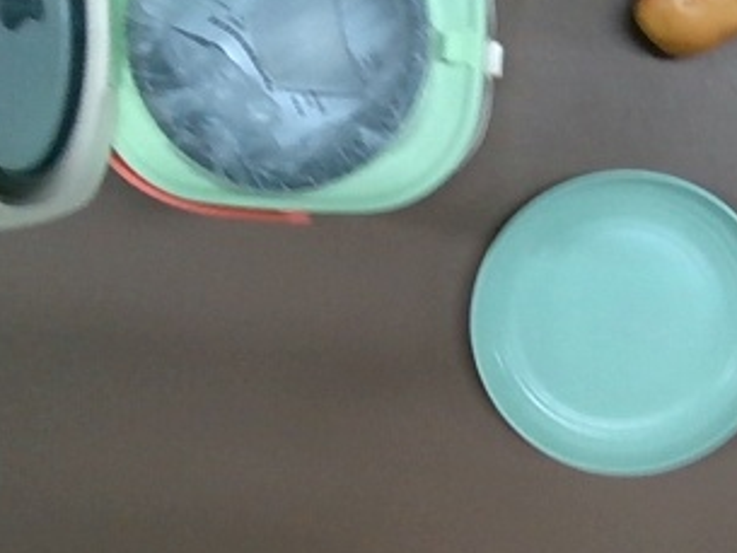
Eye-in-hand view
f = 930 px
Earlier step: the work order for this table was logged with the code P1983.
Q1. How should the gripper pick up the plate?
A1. Grip it gently by the rim and keep it level while lifting.

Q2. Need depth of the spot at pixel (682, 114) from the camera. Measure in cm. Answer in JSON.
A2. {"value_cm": 56.9}

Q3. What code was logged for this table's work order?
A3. The work order was logged with the code P1983.

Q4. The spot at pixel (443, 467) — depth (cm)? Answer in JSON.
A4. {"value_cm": 63.5}

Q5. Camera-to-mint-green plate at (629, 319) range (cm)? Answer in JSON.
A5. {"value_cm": 58.9}

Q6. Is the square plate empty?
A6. It's empty, but it's round, not square.

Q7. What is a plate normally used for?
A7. It is normally used for holding or serving food.

